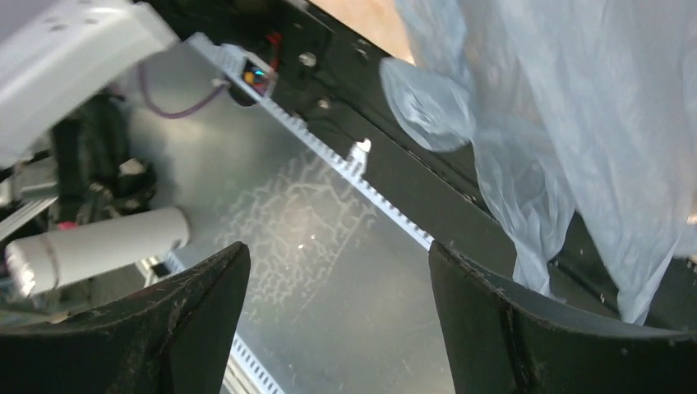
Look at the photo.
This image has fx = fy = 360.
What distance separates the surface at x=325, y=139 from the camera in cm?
39 cm
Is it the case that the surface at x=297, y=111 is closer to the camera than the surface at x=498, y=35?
no
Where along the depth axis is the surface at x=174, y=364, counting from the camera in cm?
8 cm
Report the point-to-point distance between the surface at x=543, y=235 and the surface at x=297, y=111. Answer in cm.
28 cm
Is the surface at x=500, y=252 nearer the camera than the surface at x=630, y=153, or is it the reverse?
the surface at x=630, y=153
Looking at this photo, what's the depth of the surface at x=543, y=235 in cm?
29 cm
